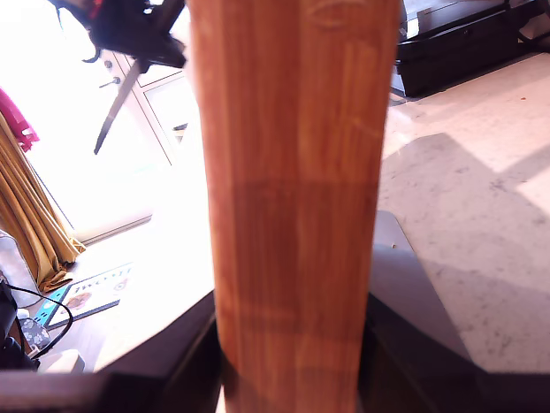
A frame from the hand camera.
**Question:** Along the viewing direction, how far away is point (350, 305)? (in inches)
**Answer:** 3.4 in.

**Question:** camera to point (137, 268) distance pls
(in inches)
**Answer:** 17.7 in.

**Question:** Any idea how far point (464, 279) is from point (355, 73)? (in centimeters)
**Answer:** 23.9 cm.

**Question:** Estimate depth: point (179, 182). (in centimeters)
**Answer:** 66.1 cm.

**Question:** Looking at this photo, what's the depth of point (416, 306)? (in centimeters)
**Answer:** 25.9 cm.

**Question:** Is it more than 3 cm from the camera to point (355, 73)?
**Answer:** Yes.

